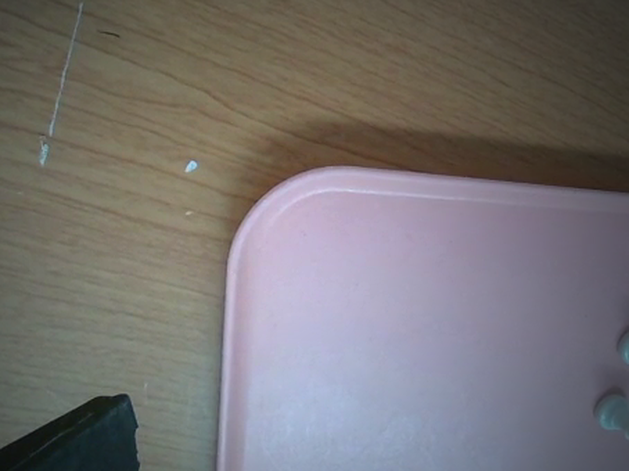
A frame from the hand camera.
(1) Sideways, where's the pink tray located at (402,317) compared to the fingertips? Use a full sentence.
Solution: For the fingers to line up with the pink tray located at (402,317), the hand should shift 0.6 cm to the right.
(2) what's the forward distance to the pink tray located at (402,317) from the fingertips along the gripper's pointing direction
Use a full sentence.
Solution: Along where the gripper points, the separation between its tips and the pink tray located at (402,317) is 9.4 cm.
